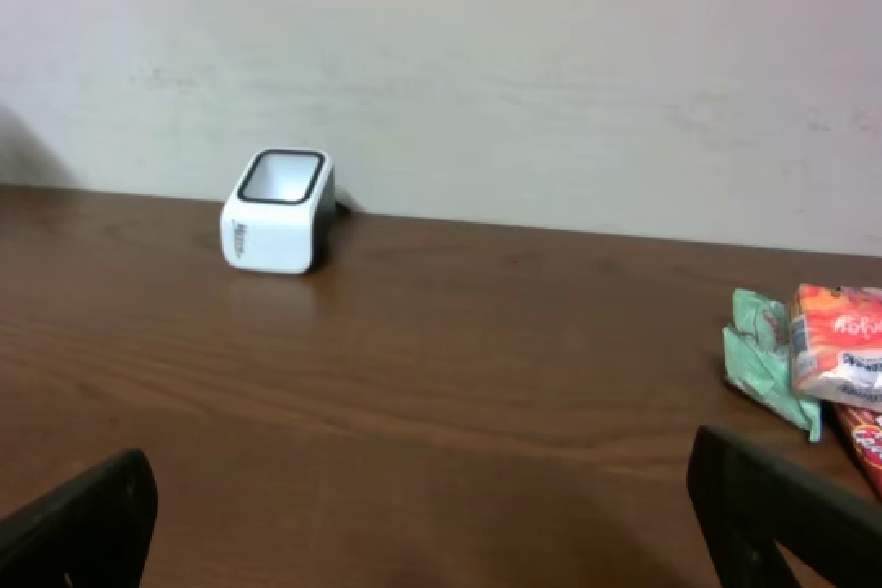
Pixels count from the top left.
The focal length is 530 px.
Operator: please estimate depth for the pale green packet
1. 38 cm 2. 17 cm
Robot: 1
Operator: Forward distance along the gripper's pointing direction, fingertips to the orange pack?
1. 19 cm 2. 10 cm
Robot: 1
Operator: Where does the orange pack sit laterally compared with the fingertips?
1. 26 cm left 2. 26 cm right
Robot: 2
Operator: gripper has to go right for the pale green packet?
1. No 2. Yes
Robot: 2
